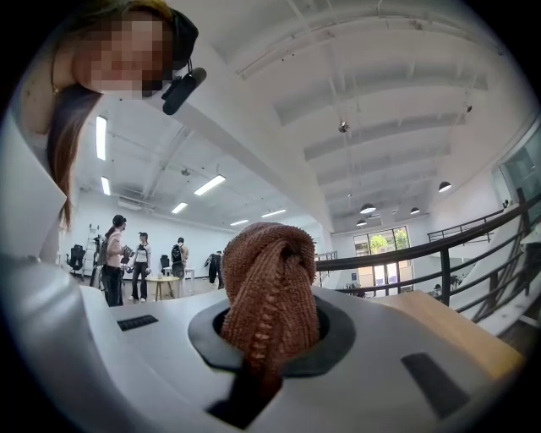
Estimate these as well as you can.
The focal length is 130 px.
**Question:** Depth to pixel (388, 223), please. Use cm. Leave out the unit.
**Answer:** 545.5

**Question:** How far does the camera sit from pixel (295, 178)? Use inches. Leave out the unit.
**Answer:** 101.0

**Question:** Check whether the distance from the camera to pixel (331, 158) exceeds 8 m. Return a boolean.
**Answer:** False

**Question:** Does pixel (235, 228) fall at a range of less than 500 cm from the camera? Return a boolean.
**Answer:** False

